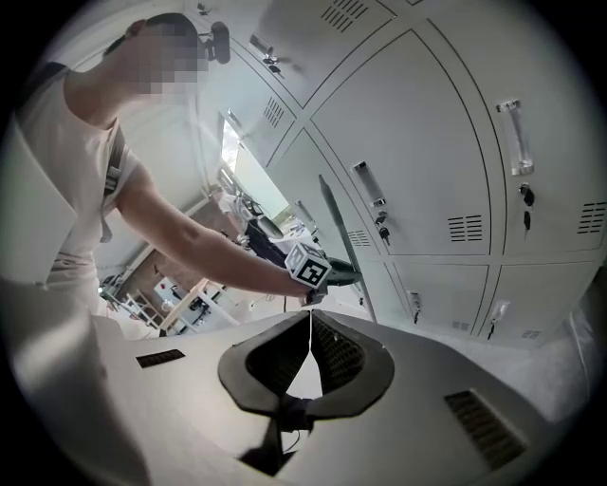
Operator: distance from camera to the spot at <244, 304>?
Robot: Estimated at 248.6 cm.
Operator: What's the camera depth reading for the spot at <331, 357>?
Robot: That's 7.6 cm.
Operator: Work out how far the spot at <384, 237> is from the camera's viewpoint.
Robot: About 31.2 cm.
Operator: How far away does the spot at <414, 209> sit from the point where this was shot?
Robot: The depth is 24.8 cm.
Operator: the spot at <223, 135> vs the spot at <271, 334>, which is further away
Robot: The spot at <223, 135> is the more distant one.
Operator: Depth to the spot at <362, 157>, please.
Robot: About 25.0 cm.
